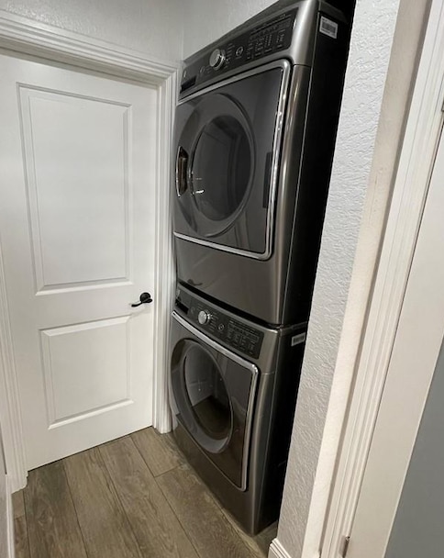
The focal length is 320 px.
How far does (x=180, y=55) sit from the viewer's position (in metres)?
1.45

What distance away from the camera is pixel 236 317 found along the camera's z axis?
1250 millimetres

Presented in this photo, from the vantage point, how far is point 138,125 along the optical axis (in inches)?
58.3

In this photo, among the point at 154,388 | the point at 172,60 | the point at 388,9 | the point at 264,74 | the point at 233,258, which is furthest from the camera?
the point at 154,388

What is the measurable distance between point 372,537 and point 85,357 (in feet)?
4.49

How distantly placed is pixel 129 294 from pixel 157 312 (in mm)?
187

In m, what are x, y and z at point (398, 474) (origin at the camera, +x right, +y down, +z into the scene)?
(0.52, 0.58, 1.03)

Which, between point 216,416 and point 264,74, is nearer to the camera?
point 264,74

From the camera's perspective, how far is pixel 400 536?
1055 millimetres

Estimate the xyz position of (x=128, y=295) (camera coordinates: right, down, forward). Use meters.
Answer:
(-0.51, 0.08, 1.68)

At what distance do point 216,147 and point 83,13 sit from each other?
78cm

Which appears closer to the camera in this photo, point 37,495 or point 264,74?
point 264,74

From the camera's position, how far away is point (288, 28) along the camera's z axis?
90cm

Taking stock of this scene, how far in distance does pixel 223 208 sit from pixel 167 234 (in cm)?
52

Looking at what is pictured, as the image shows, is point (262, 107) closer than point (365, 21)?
No

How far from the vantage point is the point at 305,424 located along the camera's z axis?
3.69 feet

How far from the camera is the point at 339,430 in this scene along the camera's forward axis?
1.13m

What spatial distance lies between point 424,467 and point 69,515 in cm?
143

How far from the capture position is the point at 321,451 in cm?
109

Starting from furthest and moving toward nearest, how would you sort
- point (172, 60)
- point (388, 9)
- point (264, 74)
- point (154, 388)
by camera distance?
point (154, 388)
point (172, 60)
point (264, 74)
point (388, 9)

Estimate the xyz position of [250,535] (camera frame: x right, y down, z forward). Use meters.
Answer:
(0.11, 1.07, 1.43)

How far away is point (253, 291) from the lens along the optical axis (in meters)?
1.15

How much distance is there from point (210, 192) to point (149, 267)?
0.64 metres
